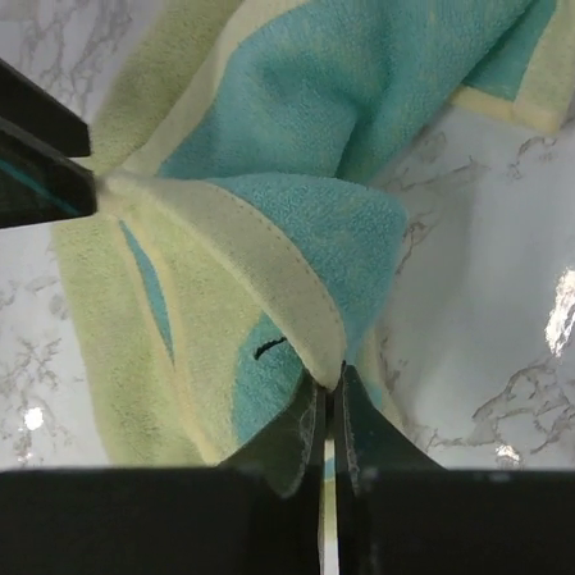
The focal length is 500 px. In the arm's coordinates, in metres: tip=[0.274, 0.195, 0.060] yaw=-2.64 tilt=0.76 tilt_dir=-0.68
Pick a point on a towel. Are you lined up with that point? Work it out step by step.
Towel: pixel (231, 268)
Where the gripper would land if it went straight down: (373, 343)
Offset right in the picture ≈ -0.017 m
Offset up in the picture ≈ 0.035 m
Picture right, in the arm's axes = (cos(yaw), sin(yaw)) = (cos(-2.64), sin(-2.64)) = (-0.877, -0.481)
Picture up, in the arm's axes = (-sin(yaw), cos(yaw)) = (0.481, -0.877)
Move = offset right · picture right + offset up · picture up = -0.017 · (-0.877, -0.481) + 0.035 · (0.481, -0.877) = (0.032, -0.023) m
Goal = tip + move = (0.274, 0.195) + (0.032, -0.023) = (0.306, 0.172) m
Length of the move = √(0.032² + (-0.023)²) = 0.039 m
Lined up (within 0.02 m)? 0.039 ≥ 0.02, so no
